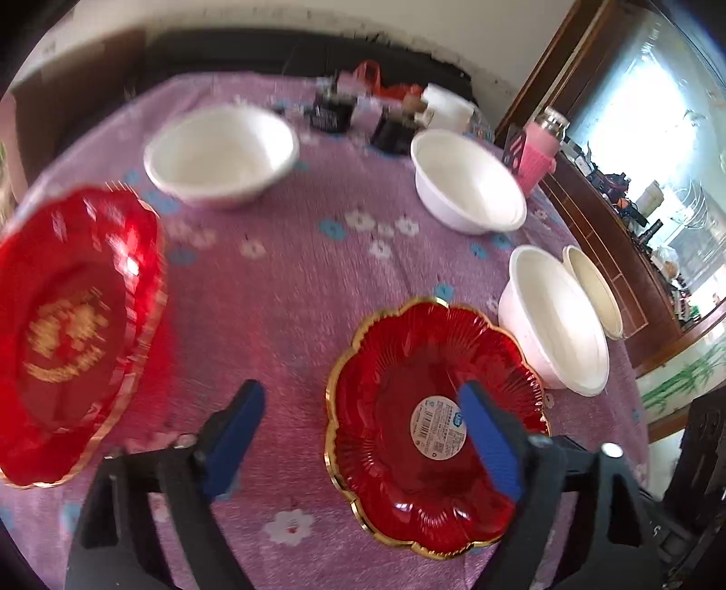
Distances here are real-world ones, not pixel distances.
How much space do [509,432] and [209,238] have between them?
0.707 feet

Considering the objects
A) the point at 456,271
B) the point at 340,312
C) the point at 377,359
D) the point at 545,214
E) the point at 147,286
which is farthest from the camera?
the point at 545,214

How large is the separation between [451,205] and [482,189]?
12.2 centimetres

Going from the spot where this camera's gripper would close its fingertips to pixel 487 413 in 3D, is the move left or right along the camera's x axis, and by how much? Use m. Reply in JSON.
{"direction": "right", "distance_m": 0.042}

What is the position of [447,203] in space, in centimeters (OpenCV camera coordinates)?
(7.7, -9.4, 23.6)

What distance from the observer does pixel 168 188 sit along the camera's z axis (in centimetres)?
14.6

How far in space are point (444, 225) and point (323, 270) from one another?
158 millimetres

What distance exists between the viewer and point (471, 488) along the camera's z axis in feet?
0.468

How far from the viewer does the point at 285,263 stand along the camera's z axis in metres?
0.194

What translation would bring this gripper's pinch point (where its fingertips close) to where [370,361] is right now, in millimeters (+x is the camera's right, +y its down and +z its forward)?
(5, -3, 27)

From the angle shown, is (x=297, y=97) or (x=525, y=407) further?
(x=297, y=97)

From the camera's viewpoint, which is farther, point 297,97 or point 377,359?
point 297,97

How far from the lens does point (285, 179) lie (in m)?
0.244

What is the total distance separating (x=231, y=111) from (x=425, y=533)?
0.351 metres

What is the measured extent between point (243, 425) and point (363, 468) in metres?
0.072

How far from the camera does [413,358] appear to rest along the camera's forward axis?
18.2 centimetres

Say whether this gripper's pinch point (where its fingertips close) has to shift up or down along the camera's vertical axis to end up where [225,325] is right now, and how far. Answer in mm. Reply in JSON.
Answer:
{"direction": "up", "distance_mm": 23}

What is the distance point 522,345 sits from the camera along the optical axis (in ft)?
0.580

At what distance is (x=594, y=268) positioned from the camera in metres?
0.318

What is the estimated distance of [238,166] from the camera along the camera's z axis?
0.225m

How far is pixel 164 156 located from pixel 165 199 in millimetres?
40

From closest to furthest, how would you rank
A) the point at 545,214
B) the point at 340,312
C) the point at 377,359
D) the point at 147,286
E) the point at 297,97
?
the point at 147,286 → the point at 377,359 → the point at 340,312 → the point at 297,97 → the point at 545,214

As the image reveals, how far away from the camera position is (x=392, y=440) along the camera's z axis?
15.0cm

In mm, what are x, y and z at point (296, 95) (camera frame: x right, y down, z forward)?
(-121, -382, 390)

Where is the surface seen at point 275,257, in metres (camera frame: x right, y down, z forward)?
(-0.063, -0.035, 0.193)

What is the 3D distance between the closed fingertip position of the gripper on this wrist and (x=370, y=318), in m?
0.039
